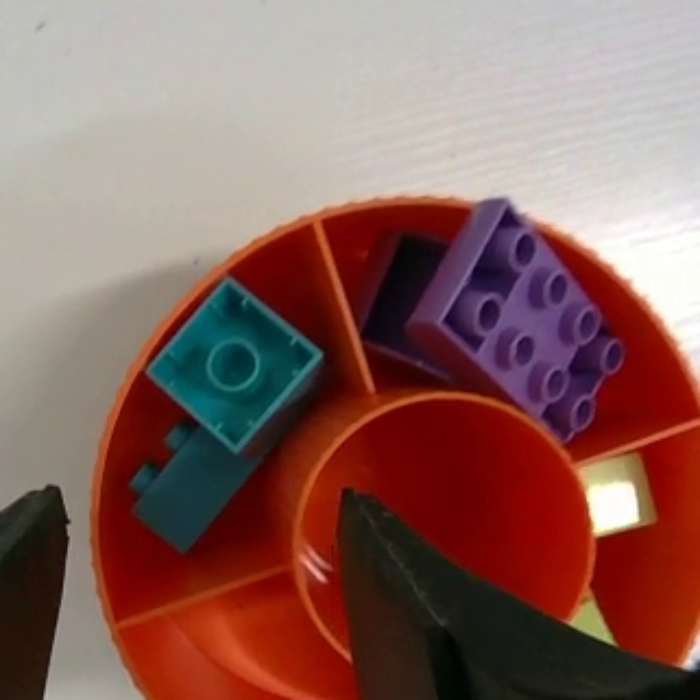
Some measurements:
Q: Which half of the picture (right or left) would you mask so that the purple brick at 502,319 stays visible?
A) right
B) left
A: B) left
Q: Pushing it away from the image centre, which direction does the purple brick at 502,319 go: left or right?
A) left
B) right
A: B) right
